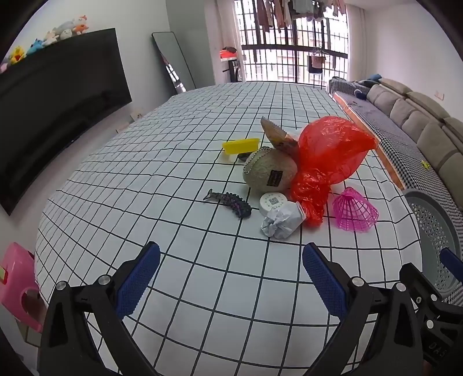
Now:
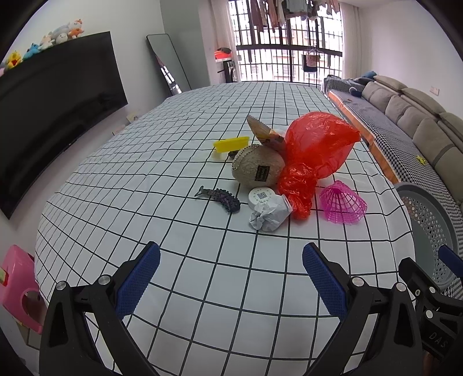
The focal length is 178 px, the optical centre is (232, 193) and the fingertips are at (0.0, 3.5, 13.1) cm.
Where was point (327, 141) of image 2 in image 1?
[342, 147]
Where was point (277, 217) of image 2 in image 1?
[291, 225]
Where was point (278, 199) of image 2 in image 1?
[292, 206]
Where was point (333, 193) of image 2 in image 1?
[344, 199]
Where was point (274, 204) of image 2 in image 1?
[288, 211]
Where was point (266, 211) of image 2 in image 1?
[279, 219]
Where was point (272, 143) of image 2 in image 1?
[285, 147]
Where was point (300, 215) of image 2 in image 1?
[313, 222]
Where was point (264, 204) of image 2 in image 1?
[277, 211]
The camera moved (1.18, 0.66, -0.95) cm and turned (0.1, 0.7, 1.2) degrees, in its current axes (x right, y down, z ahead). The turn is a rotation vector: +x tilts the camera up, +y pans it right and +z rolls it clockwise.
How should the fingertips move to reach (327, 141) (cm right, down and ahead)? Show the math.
In image 1: (342, 147)
Lens distortion: too large to triangulate
Estimated depth ~ 18.6 cm
Right of the camera ~ 11.5 cm
Down from the camera ~ -6.3 cm
Offset = (right, down, depth) - fingertips = (11.5, -6.3, 18.6) - (0.0, 3.5, 13.1) = (11.5, -9.8, 5.5) cm
If I closed now, would that point be between the fingertips? no
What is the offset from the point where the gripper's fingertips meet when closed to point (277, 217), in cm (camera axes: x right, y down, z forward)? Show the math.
In image 1: (291, 225)
Lens distortion: too large to triangulate
Estimated depth ~ 19.9 cm
Right of the camera ~ 5.3 cm
Down from the camera ~ 2.8 cm
Offset = (right, down, depth) - fingertips = (5.3, 2.8, 19.9) - (0.0, 3.5, 13.1) = (5.3, -0.7, 6.8) cm
If I closed now, would that point be between the fingertips? no
